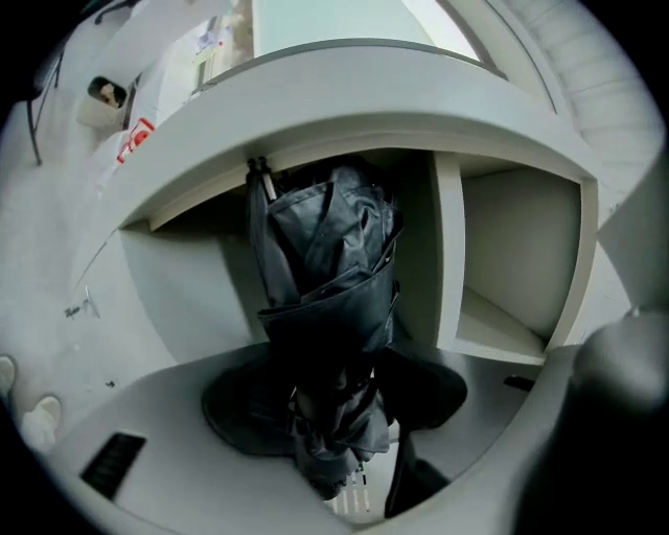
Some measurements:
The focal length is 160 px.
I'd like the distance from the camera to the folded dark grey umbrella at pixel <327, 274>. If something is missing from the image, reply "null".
About 65 millimeters
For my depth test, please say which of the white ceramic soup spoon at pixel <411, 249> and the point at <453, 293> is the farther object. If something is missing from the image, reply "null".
null
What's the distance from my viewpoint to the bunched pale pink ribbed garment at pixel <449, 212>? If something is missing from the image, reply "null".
null
